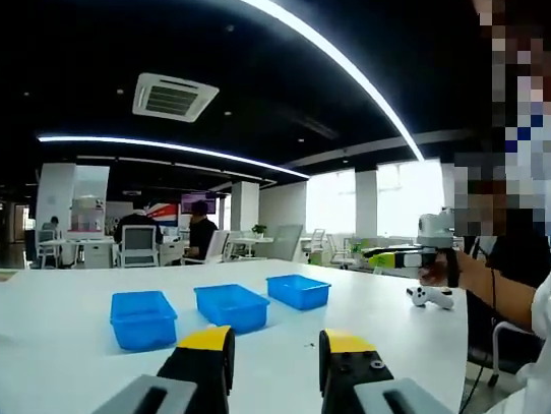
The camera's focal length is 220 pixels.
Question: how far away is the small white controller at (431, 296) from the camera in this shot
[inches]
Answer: About 17in.

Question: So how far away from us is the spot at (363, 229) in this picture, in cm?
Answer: About 424cm.

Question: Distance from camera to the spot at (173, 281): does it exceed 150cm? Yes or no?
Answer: No.

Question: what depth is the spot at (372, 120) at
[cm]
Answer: About 297cm.

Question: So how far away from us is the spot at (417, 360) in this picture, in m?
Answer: About 0.22m.

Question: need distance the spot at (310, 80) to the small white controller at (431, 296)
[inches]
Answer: About 98in.

